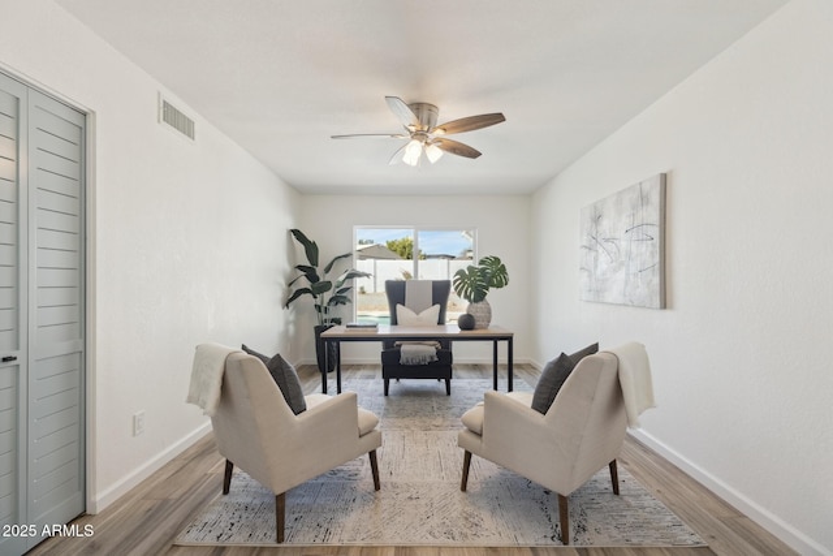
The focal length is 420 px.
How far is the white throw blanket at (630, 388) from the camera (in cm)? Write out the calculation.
Edge pixels: (610, 348), (635, 425)
Physical span ≈ 36.4 cm
Span in pixels = sqrt((635 - 610)^2 + (425 - 348)^2) = 81 px
Depth = focal length * physical span / span in pixels = 420 * 36.4 / 81 = 188.7 cm
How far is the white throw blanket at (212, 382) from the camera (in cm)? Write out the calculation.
Edge pixels: (231, 347), (204, 414)
Physical span ≈ 31.9 cm
Span in pixels = sqrt((231 - 204)^2 + (414 - 347)^2) = 72 px
Depth = focal length * physical span / span in pixels = 420 * 31.9 / 72 = 186.1 cm
